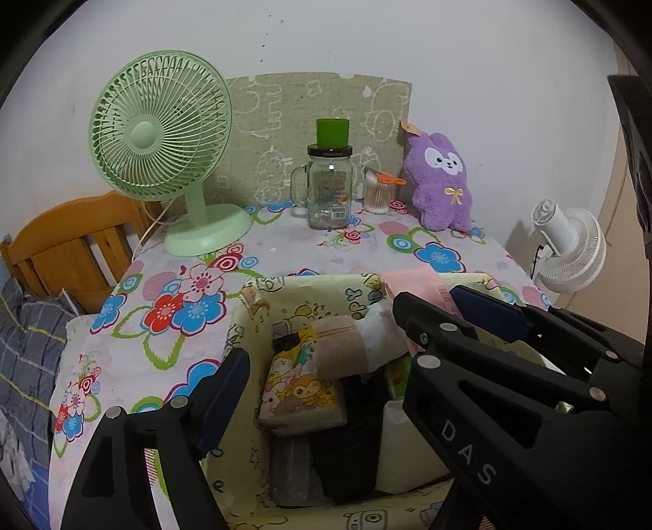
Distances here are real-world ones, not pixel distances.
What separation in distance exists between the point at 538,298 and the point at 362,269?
29.9 cm

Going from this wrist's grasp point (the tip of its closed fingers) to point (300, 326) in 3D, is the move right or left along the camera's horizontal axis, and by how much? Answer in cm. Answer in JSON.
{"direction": "left", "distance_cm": 2.1}

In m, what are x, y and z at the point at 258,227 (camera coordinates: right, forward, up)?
(-0.125, 0.429, 0.102)

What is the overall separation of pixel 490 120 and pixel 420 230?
1.242ft

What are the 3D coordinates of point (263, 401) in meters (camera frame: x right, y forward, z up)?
(-0.040, 0.138, -0.071)

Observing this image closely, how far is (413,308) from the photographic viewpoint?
115 millimetres

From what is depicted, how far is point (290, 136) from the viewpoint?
1.417 feet

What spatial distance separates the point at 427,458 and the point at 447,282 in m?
0.126

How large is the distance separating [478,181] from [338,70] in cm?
43.7

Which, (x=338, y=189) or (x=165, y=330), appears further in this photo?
(x=338, y=189)

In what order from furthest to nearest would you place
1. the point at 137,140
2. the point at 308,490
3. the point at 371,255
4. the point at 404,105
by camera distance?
the point at 404,105, the point at 371,255, the point at 137,140, the point at 308,490

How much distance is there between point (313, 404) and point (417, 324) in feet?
0.230

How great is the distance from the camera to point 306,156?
46.4 centimetres

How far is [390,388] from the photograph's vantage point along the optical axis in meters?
0.136

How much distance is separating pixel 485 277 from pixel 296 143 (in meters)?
0.429

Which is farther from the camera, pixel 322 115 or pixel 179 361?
pixel 322 115

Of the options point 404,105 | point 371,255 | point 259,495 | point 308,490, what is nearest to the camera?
point 259,495

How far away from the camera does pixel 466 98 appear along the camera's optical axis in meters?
0.387

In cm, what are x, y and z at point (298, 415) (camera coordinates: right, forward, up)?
(-1.7, 12.4, -7.2)

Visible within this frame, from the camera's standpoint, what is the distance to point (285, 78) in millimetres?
349

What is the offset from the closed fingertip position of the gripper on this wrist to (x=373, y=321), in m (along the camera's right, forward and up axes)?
(0.027, 0.014, 0.013)

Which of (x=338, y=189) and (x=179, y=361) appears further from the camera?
(x=338, y=189)

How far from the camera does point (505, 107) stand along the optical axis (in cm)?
39.1

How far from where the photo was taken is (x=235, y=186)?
48.0cm

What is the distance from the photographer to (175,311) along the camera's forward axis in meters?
0.270

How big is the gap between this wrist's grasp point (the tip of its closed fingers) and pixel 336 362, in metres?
0.009

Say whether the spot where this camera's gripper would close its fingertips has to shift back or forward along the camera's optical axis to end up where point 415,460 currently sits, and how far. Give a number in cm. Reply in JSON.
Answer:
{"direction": "back", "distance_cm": 1.9}
